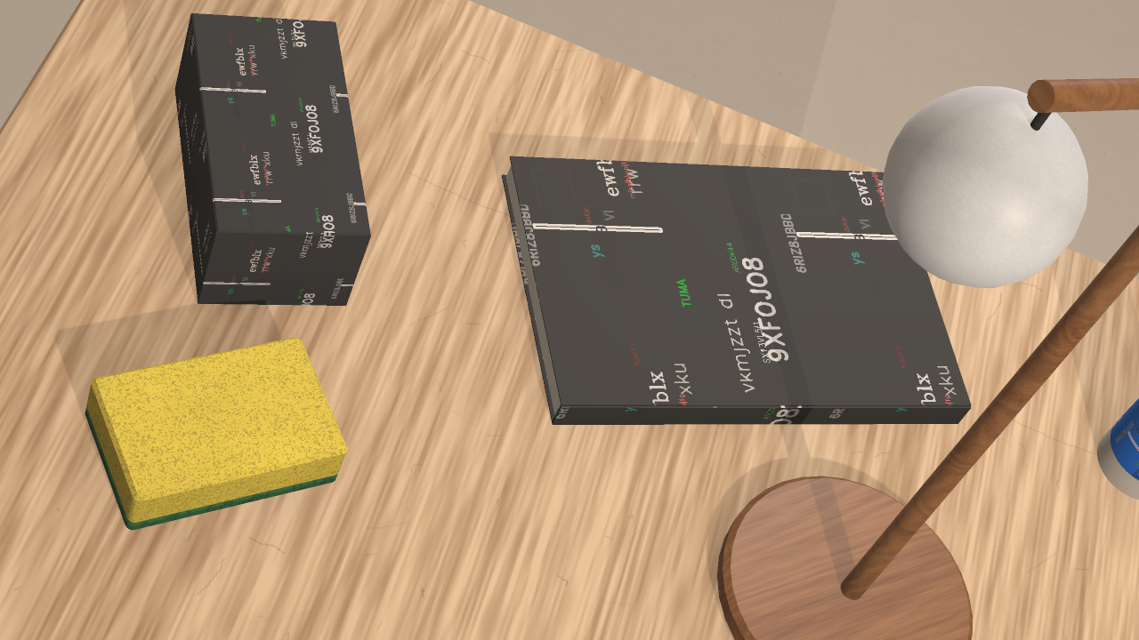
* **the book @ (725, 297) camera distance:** 111 centimeters
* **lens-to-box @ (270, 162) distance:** 102 centimeters
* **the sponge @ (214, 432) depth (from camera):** 96 centimeters
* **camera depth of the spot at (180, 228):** 105 centimeters
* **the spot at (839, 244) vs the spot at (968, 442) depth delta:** 24 centimeters
